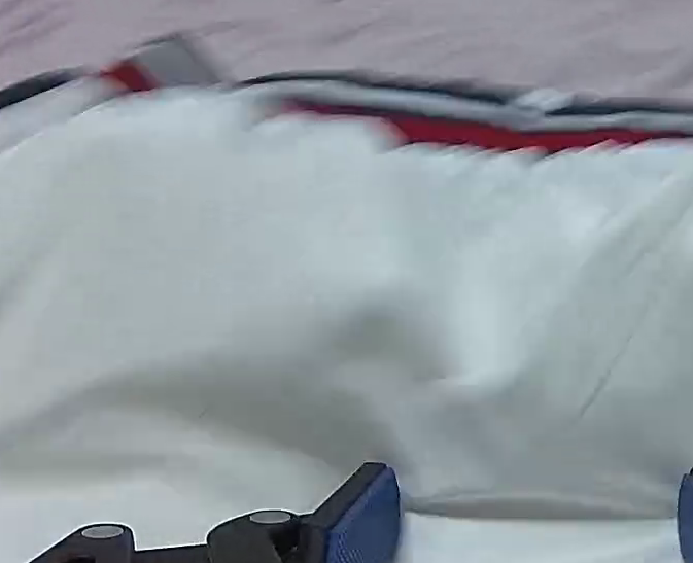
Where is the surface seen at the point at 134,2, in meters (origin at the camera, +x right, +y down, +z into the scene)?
(-0.166, -0.202, 0.532)

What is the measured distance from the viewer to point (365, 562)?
4.31 inches

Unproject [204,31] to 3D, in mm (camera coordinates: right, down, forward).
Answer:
(-93, -151, 454)

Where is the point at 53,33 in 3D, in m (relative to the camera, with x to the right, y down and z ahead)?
(-0.223, -0.176, 0.517)

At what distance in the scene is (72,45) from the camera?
48.7 centimetres

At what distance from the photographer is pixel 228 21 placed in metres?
0.46

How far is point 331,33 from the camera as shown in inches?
16.27

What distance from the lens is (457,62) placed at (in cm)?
36.2

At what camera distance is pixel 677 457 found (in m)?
0.12

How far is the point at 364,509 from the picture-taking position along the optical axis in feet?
0.37

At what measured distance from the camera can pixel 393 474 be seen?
0.13 metres

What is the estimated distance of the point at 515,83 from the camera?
0.34 meters
